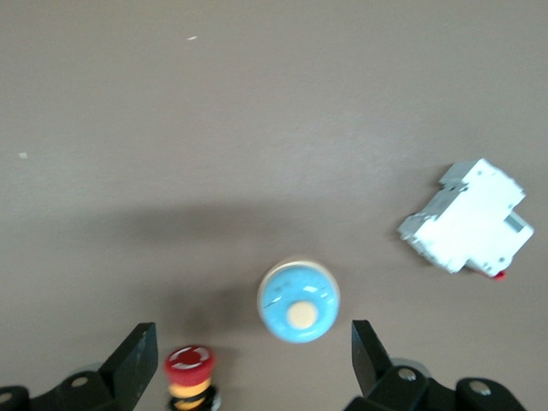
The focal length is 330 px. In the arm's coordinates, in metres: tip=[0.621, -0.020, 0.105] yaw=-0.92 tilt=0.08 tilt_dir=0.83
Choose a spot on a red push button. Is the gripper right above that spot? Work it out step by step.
Red push button: at (189, 364)
Where the gripper would land: (263, 273)
Gap right in the picture: about -0.056 m
Gap up in the picture: about -0.064 m
Picture right, in the arm's axes = (cos(yaw), sin(yaw)) = (cos(-0.92), sin(-0.92)) = (0.606, -0.796)
Picture up, in the arm's axes = (-sin(yaw), cos(yaw)) = (0.796, 0.606)
Move = gap right * picture right + gap up * picture up = -0.056 * (0.606, -0.796) + (-0.064) * (0.796, 0.606) = (-0.085, 0.006) m
Goal = tip + move = (0.621, -0.020) + (-0.085, 0.006) = (0.536, -0.014) m
Length of the move = sqrt((-0.085)^2 + 0.006^2) = 0.085 m
Lined up (within 0.02 m)? 0.085 >= 0.02, so no
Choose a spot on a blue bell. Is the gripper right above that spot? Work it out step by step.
Blue bell: at (298, 302)
Where the gripper would land: (263, 273)
Gap right in the picture: about 0.027 m
Gap up in the picture: about -0.011 m
Picture right, in the arm's axes = (cos(yaw), sin(yaw)) = (cos(-0.92), sin(-0.92)) = (0.606, -0.796)
Picture up, in the arm's axes = (-sin(yaw), cos(yaw)) = (0.796, 0.606)
Move = gap right * picture right + gap up * picture up = 0.027 * (0.606, -0.796) + (-0.011) * (0.796, 0.606) = (0.008, -0.028) m
Goal = tip + move = (0.621, -0.020) + (0.008, -0.028) = (0.629, -0.048) m
Length of the move = sqrt(0.008^2 + (-0.028)^2) = 0.029 m
Lined up (within 0.02 m)? 0.029 >= 0.02, so no
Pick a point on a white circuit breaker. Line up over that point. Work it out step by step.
White circuit breaker: at (466, 218)
Where the gripper would land: (263, 273)
Gap right in the picture: about 0.148 m
Gap up in the picture: about 0.047 m
Picture right, in the arm's axes = (cos(yaw), sin(yaw)) = (cos(-0.92), sin(-0.92)) = (0.606, -0.796)
Picture up, in the arm's axes = (-sin(yaw), cos(yaw)) = (0.796, 0.606)
Move = gap right * picture right + gap up * picture up = 0.148 * (0.606, -0.796) + 0.047 * (0.796, 0.606) = (0.127, -0.089) m
Goal = tip + move = (0.621, -0.020) + (0.127, -0.089) = (0.748, -0.109) m
Length of the move = sqrt(0.127^2 + (-0.089)^2) = 0.155 m
Lined up before the move (within 0.02 m)? 0.155 >= 0.02, so no
